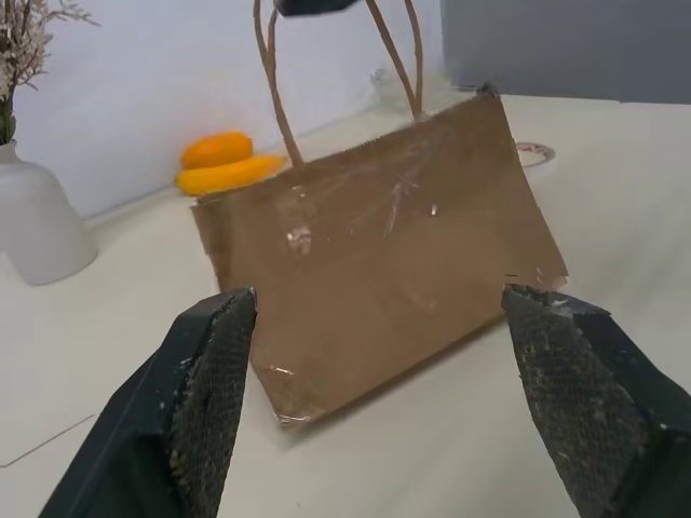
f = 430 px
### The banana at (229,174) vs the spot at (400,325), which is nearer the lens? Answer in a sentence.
In the depth comparison of the banana at (229,174) and the spot at (400,325), the closer one is the spot at (400,325).

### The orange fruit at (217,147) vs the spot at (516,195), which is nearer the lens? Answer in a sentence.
In the depth comparison of the orange fruit at (217,147) and the spot at (516,195), the closer one is the spot at (516,195).

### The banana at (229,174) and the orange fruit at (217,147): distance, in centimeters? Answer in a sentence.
Going straight from the banana at (229,174) to the orange fruit at (217,147) covers 8.5 cm.

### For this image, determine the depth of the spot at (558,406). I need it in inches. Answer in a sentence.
From the viewpoint of this photo, the spot at (558,406) is 3.0 in away.

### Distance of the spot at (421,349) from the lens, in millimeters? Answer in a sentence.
The range from the camera to the spot at (421,349) is 250 mm.

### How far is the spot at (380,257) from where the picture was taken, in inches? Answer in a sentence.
From the viewpoint of this photo, the spot at (380,257) is 9.9 in away.

